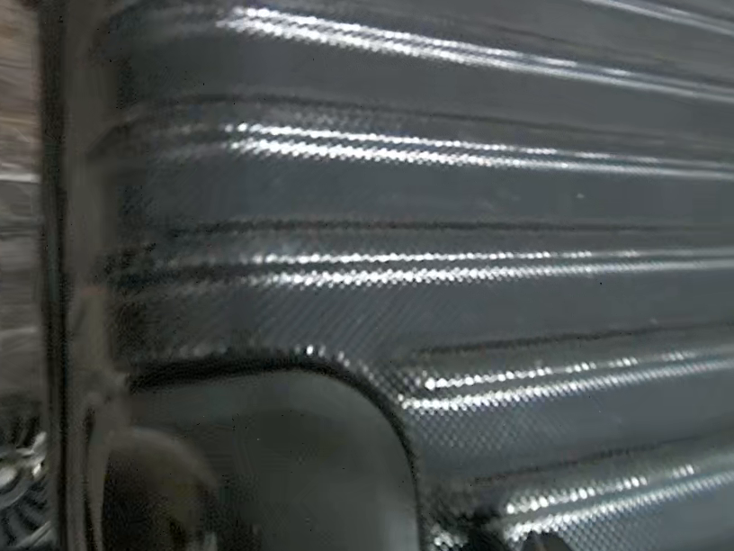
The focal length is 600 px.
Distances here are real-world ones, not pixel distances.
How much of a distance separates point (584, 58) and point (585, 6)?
0.013 metres

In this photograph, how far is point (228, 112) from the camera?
0.102 m

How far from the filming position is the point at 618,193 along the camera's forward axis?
0.436 feet

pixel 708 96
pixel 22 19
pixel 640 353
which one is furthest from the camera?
pixel 22 19

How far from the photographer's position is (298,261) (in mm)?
102

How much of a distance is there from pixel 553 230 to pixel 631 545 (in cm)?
5.7

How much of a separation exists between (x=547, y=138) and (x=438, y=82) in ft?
0.090

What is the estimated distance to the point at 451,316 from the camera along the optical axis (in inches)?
4.40

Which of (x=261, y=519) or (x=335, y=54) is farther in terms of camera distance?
(x=335, y=54)

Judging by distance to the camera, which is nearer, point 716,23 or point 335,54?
point 335,54

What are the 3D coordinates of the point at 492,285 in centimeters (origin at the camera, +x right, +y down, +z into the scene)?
(2.4, 0.1, 11.6)

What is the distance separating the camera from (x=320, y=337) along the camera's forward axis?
3.99 inches

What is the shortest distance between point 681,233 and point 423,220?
6.7cm

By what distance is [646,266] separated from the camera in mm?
133

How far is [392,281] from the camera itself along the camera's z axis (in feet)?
0.355

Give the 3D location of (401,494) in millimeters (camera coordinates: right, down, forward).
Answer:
(5, 31, 95)

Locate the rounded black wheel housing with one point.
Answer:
(316, 444)

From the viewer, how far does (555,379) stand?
4.66 inches
